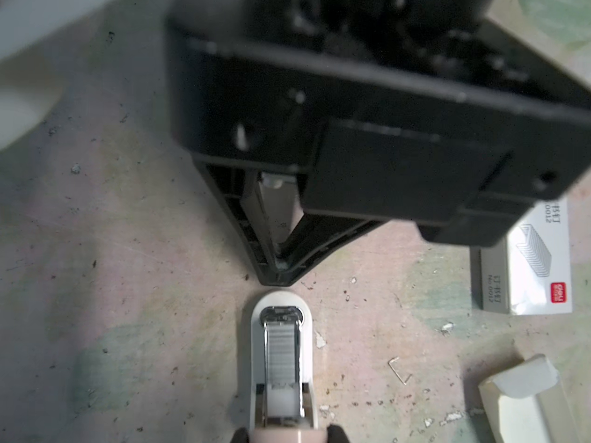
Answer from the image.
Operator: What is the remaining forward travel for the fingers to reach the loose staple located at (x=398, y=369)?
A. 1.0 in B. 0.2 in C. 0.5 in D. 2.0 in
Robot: D
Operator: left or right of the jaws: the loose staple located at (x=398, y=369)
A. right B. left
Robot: A
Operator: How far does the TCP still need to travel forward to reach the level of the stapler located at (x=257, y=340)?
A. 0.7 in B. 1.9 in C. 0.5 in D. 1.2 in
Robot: B
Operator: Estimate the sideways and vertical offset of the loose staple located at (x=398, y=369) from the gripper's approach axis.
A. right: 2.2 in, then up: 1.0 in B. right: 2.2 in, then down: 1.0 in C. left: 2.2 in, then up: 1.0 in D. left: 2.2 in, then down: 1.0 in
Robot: B
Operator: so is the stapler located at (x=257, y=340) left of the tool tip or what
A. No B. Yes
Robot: B
